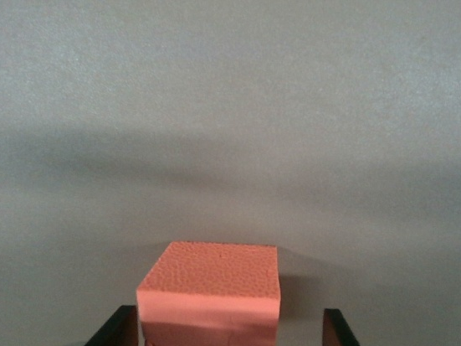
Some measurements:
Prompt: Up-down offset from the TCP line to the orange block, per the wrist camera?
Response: 3.0 cm up

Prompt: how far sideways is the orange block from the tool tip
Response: 0.6 cm to the left

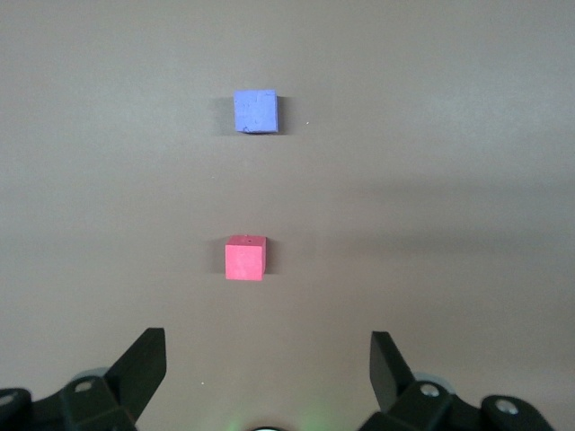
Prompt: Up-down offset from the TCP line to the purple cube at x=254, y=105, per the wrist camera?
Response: 19.8 cm up

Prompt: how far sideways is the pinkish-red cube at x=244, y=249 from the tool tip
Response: 6.3 cm to the left

